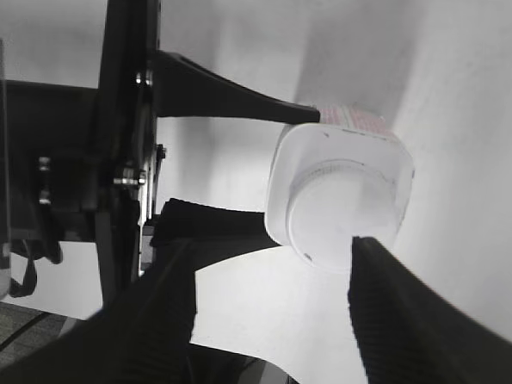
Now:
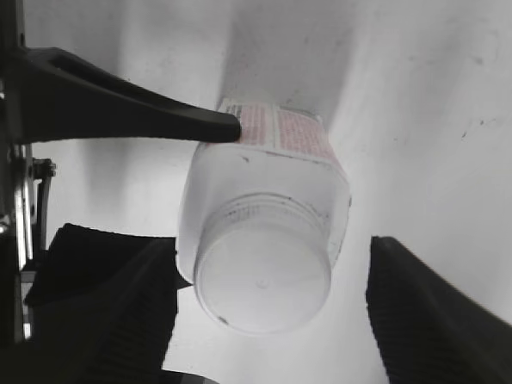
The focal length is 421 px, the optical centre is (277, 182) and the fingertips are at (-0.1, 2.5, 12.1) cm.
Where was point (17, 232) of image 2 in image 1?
[143, 194]
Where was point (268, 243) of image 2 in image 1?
[347, 191]
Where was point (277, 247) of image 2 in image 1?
[354, 195]
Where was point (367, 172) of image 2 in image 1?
[427, 171]
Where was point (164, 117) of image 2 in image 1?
[260, 103]
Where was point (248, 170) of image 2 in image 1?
[328, 142]
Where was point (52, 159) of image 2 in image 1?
[164, 145]
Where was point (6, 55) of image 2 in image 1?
[150, 53]
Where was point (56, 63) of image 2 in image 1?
[183, 60]
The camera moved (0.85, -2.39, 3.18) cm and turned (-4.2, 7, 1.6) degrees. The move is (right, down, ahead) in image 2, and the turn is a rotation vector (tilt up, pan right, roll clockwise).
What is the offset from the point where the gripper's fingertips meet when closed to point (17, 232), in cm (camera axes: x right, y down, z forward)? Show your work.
Match in image 1: (143, 194)
Lens distortion: small
Corrected for the turn = (143, 194) rotated by (4.2, -7, -1.6) degrees = (84, 168)
Shift in x = 84 − 17 = 67 px
Pixels from centre = 84 − 277 = -193 px
Depth = (focal length × move right − pixels from centre × move ahead) / shift = (421 × 0.85 − (-193) × 3.18) / 67 = (357.85 − (-613.74)) / 67 = 971.59 / 67 = 14.5 cm
Right of the camera ≈ -8.8 cm
Down from the camera ≈ 1.7 cm
Offset = (right, down, depth) − fingertips = (-8.8, 1.7, 14.5) − (-0.1, 2.5, 12.1) = (-8.7, -0.8, 2.4) cm
Between the fingers? no
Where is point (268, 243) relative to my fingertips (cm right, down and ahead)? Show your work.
Match in image 1: (347, 191)
Lens distortion: small
Corrected for the turn = (347, 191) rotated by (4.2, -7, -1.6) degrees = (295, 159)
Shift in y = 159 − 243 = -84 px
Pixels from centre = 159 − 182 = -23 px
Depth = (focal length × move down − pixels from centre × move ahead) / shift = (421 × (-2.39) − (-23) × 3.18) / (-84) = (-1006.19 − (-73.14)) / (-84) = -933.05 / (-84) = 11.1 cm
Right of the camera = (x − centre x) × depth / focal length = (268 − 277) × 11.1 / 421 = -0.2 cm
Down from the camera = (y − centre y) × depth / focal length = (243 − 182) × 11.1 / 421 = 1.6 cm
Offset = (right, down, depth) − fingertips = (-0.2, 1.6, 11.1) − (-0.1, 2.5, 12.1) = (-0.1, -0.9, -1.0) cm
Between the fingers? maybe
